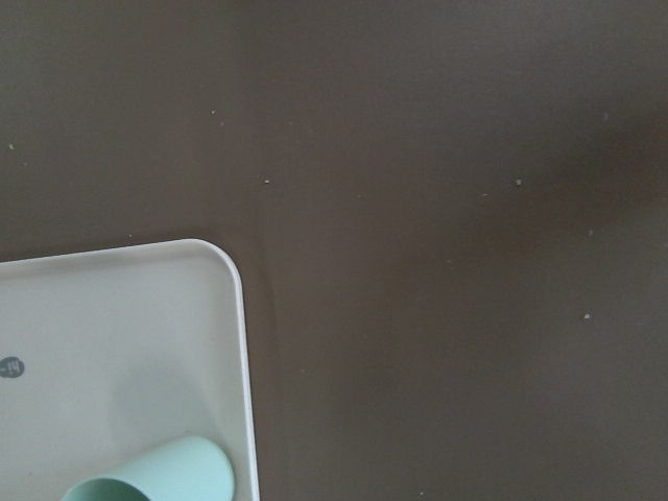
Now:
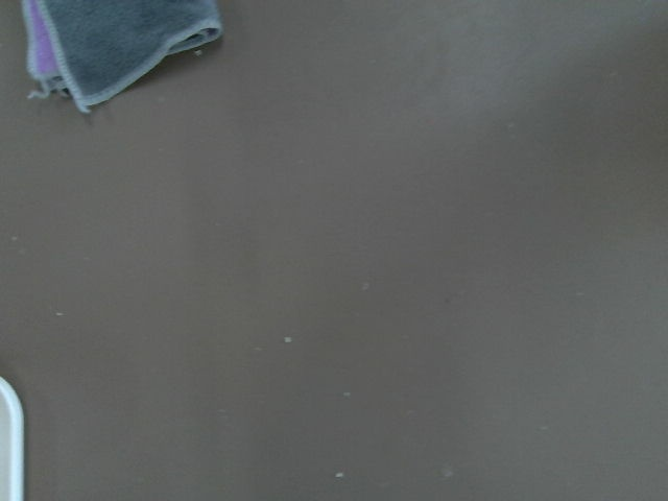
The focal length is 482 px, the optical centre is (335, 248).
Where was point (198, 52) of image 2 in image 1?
out of view
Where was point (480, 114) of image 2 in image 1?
out of view
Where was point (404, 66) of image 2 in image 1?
out of view
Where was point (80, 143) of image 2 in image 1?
out of view
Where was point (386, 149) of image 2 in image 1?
out of view
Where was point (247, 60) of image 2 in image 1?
out of view
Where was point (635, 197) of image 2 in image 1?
out of view
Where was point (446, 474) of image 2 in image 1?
out of view
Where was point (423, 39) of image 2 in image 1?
out of view
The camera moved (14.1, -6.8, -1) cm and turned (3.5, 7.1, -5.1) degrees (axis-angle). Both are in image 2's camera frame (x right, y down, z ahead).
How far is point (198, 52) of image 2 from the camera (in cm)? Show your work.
Match in image 1: out of view, so can't triangulate
Depth ≈ 30.6 cm
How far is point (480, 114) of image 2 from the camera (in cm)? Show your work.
Match in image 1: out of view, so can't triangulate
Depth ≈ 27.7 cm
